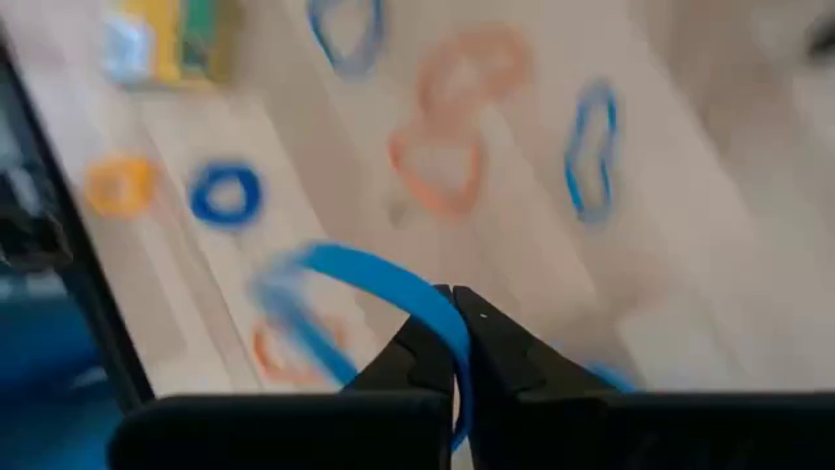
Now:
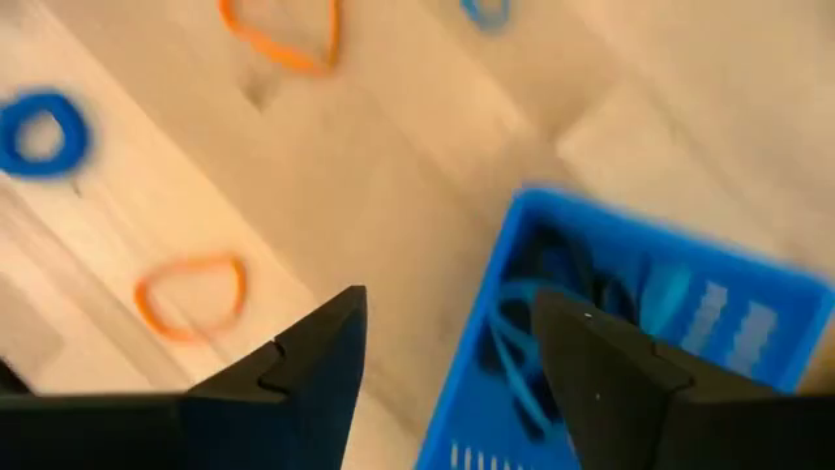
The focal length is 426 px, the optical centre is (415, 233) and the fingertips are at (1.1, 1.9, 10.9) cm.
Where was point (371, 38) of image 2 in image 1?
[494, 201]
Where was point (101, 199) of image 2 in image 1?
[252, 252]
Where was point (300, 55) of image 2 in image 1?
[435, 195]
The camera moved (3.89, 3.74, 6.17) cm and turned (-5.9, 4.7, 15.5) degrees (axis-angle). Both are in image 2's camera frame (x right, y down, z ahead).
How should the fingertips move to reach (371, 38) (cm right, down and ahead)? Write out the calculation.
Same point in image 1: (494, 201)
Lens distortion: small
With the camera's turn undone = (494, 201) rotated by (5.9, -4.7, -15.5) degrees = (442, 142)
Disparity in y = 142 - 38 = 104 px
Pixels from centre = 142 - 233 = -91 px
Depth = (focal length * move down - pixels from centre * move ahead) / disparity = (426 * 3.74 - (-91) * 6.17) / 104 = (1593.24 - (-561.47)) / 104 = 2154.71 / 104 = 20.7 cm
Right of the camera = (x - centre x) * depth / focal length = (371 - 415) * 20.7 / 426 = -2.1 cm
Down from the camera = (y - centre y) * depth / focal length = (38 - 233) * 20.7 / 426 = -9.5 cm
From the fingertips = (right, down, depth) - fingertips = (-2.1, -9.5, 20.7) - (1.1, 1.9, 10.9) = (-3.2, -11.4, 9.8) cm
Is that point where the fingertips would close? no
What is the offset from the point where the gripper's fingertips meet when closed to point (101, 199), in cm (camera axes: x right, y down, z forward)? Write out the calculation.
Same point in image 1: (252, 252)
Lens distortion: small
With the camera's turn undone = (252, 252) rotated by (5.9, -4.7, -15.5) degrees = (217, 258)
Disparity in x = 217 - 101 = 116 px
Pixels from centre = 217 - 415 = -198 px
Depth = (focal length * move right - pixels from centre * move ahead) / disparity = (426 * 3.89 - (-198) * 6.17) / 116 = (1657.14 - (-1221.66)) / 116 = 2878.8 / 116 = 24.8 cm
Right of the camera: about -18.5 cm
Down from the camera: about -2.0 cm
From the fingertips = (right, down, depth) - fingertips = (-18.5, -2.0, 24.8) - (1.1, 1.9, 10.9) = (-19.6, -3.9, 13.9) cm
Is that point where the fingertips would close? no
